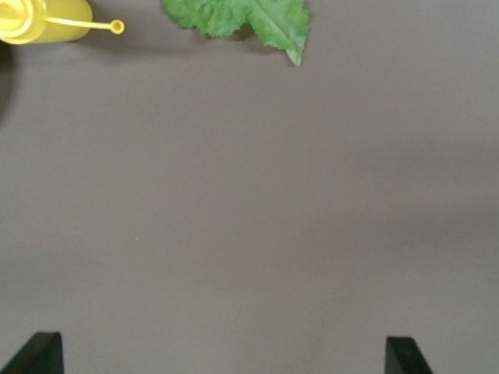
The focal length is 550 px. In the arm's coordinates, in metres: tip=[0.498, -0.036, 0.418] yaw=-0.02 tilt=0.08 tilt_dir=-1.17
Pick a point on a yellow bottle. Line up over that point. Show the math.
Yellow bottle: at (23, 12)
Going straight down, the gripper lands at: (236, 129)
Error right in the picture ≈ -0.152 m
Error up in the picture ≈ 0.113 m
Picture right, in the arm's axes = (cos(yaw), sin(yaw)) = (cos(-0.02), sin(-0.02)) = (1.000, -0.020)
Picture up, in the arm's axes = (-sin(yaw), cos(yaw)) = (0.020, 1.000)
Move = error right × picture right + error up × picture up = -0.152 × (1.000, -0.020) + 0.113 × (0.020, 1.000) = (-0.150, 0.116) m
New position = tip + move = (0.498, -0.036) + (-0.150, 0.116) = (0.348, 0.080) m
Length of the move = √((-0.150)² + 0.116²) = 0.190 m
Lined up before the move (within 0.02 m)? 0.190 ≥ 0.02, so no
